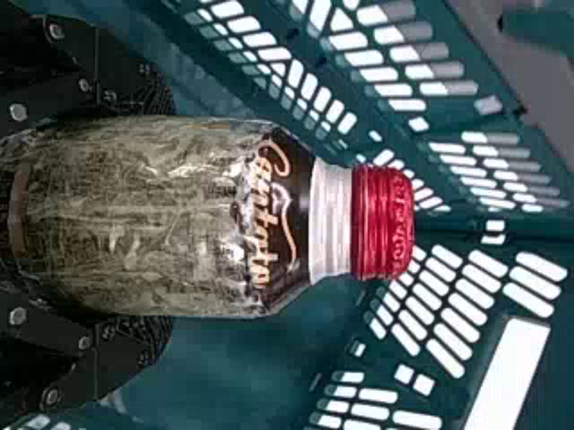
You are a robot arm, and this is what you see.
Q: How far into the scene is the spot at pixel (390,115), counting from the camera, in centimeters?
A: 26.0 centimeters
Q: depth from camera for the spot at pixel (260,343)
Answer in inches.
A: 14.2 inches
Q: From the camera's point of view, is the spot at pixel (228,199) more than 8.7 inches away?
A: no
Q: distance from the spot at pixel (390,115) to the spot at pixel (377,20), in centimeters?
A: 7.6 centimeters
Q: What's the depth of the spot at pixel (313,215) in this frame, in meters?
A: 0.124 meters
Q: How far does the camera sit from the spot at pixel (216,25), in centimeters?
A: 28.3 centimeters
